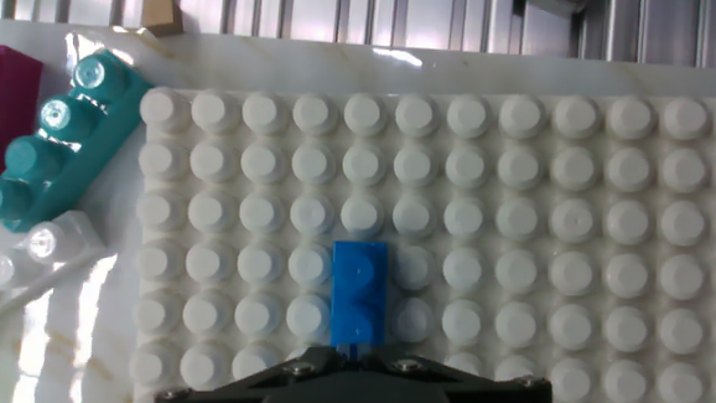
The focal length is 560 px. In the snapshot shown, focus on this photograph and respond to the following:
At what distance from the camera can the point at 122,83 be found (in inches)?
13.76

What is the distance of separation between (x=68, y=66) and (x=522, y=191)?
12.71 inches

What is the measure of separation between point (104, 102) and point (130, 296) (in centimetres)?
13.2

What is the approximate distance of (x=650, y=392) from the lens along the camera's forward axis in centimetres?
32.4

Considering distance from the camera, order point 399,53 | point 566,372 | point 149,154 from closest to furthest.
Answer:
1. point 566,372
2. point 149,154
3. point 399,53

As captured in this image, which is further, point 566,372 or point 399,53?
point 399,53

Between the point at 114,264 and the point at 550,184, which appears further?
the point at 114,264

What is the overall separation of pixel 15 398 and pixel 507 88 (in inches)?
15.65

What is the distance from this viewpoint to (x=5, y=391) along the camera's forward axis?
0.390m

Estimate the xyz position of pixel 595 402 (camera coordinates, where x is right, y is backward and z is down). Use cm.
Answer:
(13.8, -32.6, 11.7)

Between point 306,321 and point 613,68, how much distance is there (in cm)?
26.1

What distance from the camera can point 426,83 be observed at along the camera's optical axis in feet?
1.250

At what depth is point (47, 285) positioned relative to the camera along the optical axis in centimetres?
39.2

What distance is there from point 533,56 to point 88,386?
0.376 meters

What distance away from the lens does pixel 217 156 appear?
1.131 feet

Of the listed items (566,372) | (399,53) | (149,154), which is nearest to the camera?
(566,372)

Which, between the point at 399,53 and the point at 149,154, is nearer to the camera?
the point at 149,154

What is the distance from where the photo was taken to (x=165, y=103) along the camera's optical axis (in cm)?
34.7

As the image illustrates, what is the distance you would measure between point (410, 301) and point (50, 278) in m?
0.242

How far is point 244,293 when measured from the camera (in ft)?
1.144

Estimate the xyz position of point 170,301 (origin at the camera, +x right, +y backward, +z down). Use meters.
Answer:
(-0.115, -0.345, 0.061)

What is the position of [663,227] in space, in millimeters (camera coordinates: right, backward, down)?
(179, -328, 15)

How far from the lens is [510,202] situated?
0.333m
